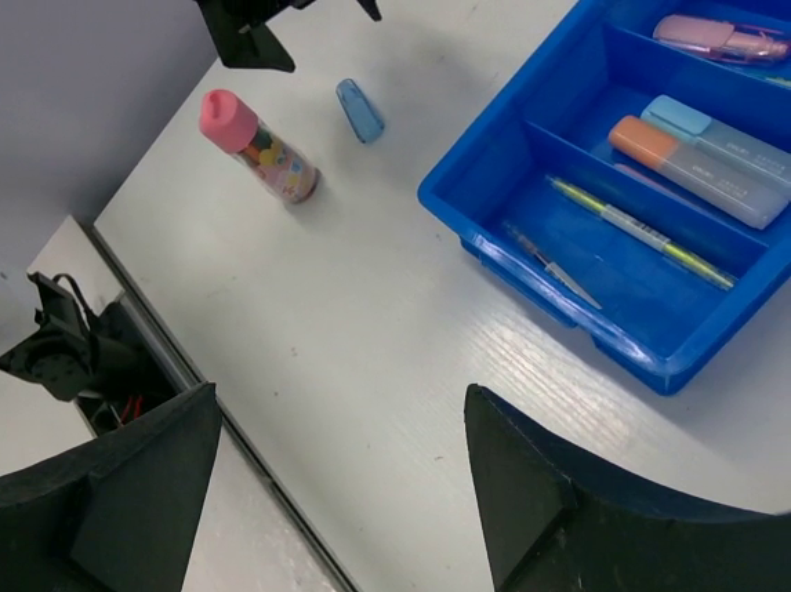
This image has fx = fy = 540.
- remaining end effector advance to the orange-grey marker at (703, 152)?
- Around 0.229 meters
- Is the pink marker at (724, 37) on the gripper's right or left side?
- Right
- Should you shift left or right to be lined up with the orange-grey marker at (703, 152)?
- Right
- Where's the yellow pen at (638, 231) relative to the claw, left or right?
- Right
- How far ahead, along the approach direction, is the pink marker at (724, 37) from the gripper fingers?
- Around 0.302 meters
